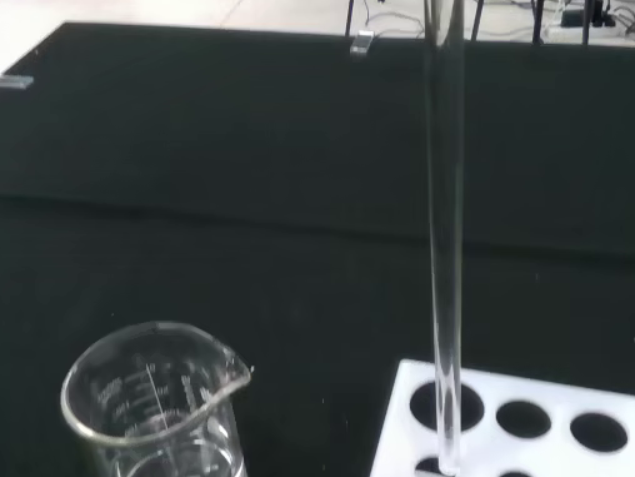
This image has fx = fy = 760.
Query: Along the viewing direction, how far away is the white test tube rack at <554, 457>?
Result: Close to 28.6 cm.
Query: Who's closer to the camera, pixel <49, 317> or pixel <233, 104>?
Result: Pixel <49, 317>, I think.
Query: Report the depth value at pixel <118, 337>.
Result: The camera is 34.2 cm from pixel <118, 337>.
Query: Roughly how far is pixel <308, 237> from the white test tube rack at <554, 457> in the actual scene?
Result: About 28.9 cm apart.
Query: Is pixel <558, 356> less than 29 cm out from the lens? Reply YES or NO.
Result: NO
